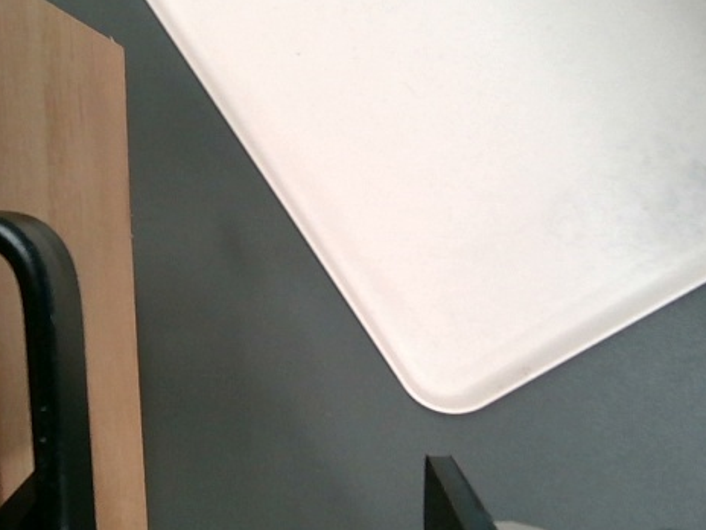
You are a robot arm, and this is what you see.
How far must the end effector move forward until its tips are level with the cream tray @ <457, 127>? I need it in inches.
8.6
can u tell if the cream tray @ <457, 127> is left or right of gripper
right
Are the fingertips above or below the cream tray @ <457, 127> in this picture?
below
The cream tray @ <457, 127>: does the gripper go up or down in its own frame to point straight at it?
up
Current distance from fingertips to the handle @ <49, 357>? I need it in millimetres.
63
